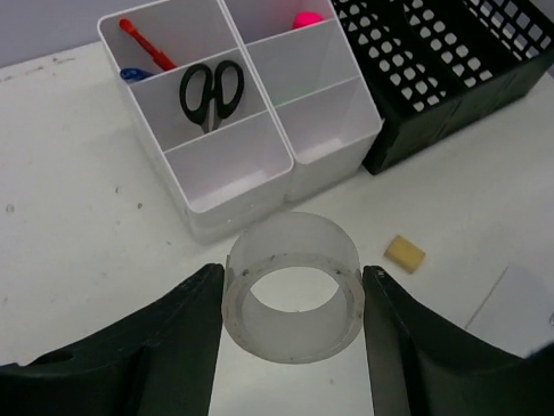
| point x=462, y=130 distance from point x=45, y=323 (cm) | 45.8 |
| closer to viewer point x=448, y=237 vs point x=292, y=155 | point x=292, y=155 |
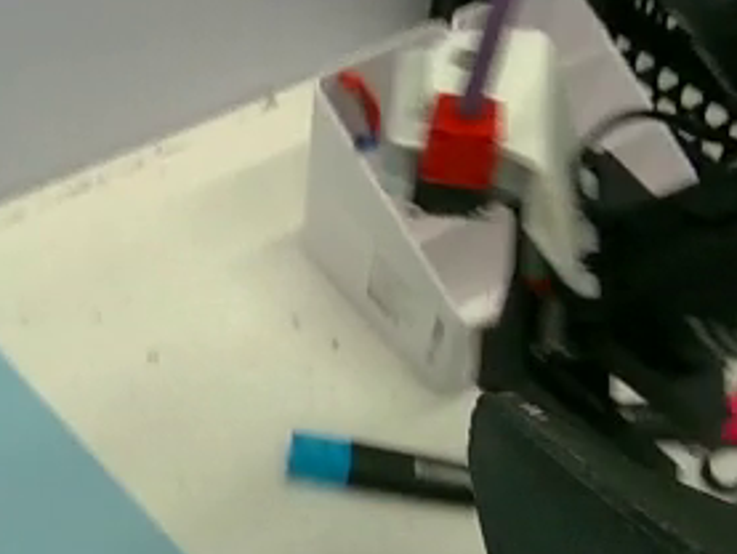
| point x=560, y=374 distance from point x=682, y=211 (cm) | 5.8 |
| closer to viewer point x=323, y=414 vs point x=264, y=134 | point x=323, y=414 |
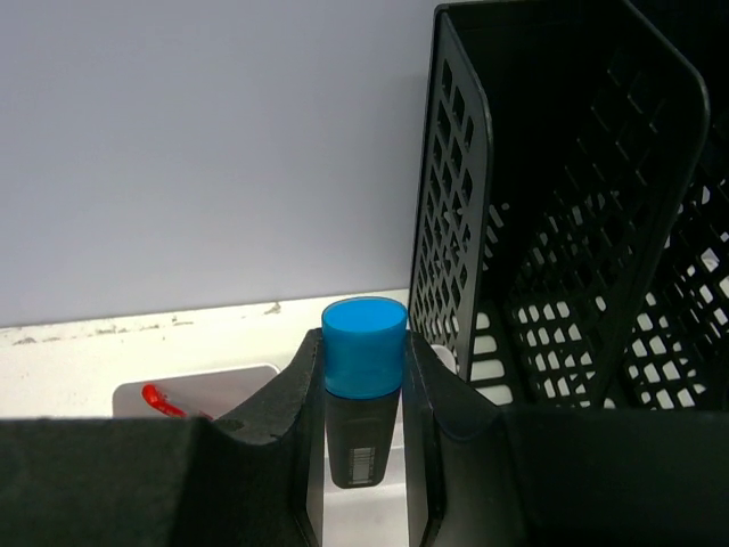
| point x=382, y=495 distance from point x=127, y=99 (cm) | 30.9 |
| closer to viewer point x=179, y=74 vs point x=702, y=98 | point x=702, y=98 |
